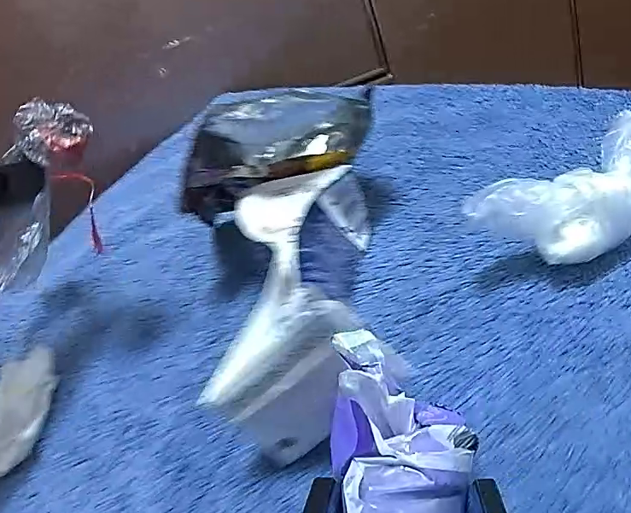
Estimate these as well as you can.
The z-distance from the camera to the surface at (293, 142) is 9.0 inches.
Measured from the camera, the surface at (612, 423) is 5.2 inches away.
Ranking the surface at (216, 358) and the surface at (511, 419) by depth, the farther comes out as the surface at (216, 358).
